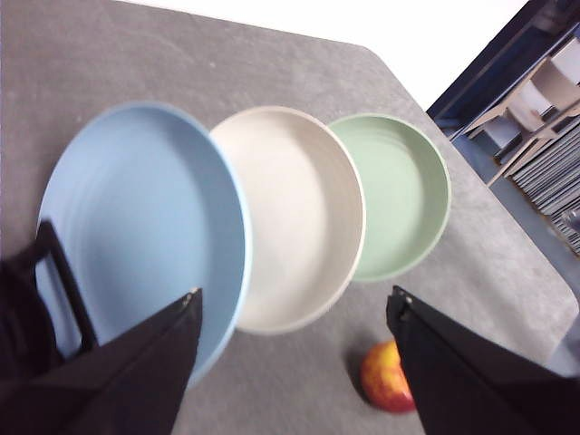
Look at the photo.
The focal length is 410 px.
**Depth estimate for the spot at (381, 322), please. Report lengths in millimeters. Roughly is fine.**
~523 mm

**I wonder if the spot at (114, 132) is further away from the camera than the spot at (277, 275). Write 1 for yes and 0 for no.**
0

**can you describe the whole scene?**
a grey table holds a blue, a cream and a green dish lined up next to each other, with a round red and yellow fruit in front of them. dark gripper fingers reach in from the bottom, and a black object sits at the left edge. past the table on the right there's some sort of rack or shelving with light-coloured items on it.

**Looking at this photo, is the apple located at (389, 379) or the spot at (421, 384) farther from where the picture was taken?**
The apple located at (389, 379)

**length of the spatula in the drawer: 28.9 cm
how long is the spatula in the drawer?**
the spatula in the drawer is 28.9 cm long.

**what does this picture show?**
a row of pastel dishes on a grey tabletop, with a small red and yellow fruit near the dark gripper fingers.

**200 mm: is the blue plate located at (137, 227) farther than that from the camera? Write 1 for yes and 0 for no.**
1

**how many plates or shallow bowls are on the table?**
there are three of them.

